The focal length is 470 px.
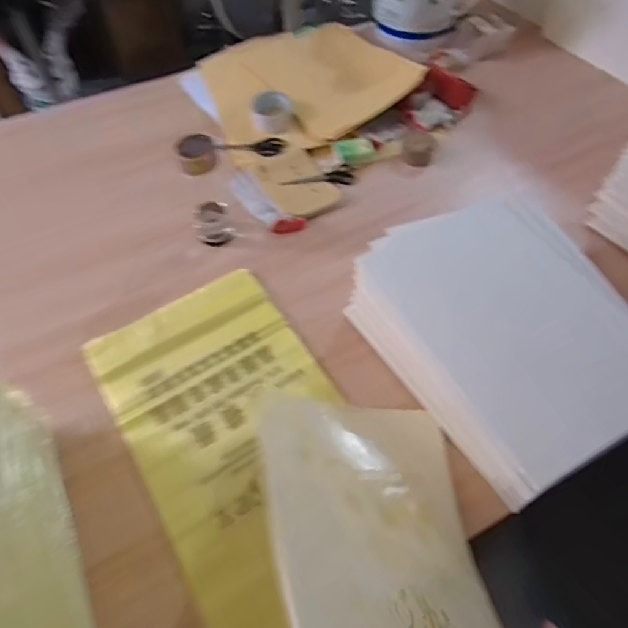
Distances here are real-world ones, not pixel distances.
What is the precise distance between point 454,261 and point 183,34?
2.117m

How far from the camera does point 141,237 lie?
2.449ft

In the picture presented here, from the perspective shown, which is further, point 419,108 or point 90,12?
point 90,12

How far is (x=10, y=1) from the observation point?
1.704 m

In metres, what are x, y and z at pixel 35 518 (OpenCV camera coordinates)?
(-0.295, 0.217, 0.503)

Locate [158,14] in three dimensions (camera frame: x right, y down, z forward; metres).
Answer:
(-0.698, -1.342, 2.127)

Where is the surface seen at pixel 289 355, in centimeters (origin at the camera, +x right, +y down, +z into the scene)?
(-3.7, 6.5, 73.6)

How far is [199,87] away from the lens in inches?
43.64

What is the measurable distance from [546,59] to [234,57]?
2.412 feet

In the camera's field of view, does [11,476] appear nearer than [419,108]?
Yes

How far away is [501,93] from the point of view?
1.148m

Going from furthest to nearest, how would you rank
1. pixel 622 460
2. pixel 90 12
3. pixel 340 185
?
pixel 90 12 > pixel 622 460 > pixel 340 185

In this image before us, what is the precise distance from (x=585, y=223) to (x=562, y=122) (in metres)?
0.349

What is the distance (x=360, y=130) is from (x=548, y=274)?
534mm

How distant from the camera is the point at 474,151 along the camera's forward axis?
99.4 centimetres

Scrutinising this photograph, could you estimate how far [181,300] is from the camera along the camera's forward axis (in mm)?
786

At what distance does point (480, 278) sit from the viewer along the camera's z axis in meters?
0.710

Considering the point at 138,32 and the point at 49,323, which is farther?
the point at 138,32

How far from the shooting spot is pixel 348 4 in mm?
2381

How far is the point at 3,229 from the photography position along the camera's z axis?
643mm

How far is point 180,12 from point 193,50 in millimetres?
185

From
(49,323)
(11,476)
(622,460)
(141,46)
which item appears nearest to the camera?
(11,476)

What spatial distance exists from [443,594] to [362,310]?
40.8cm
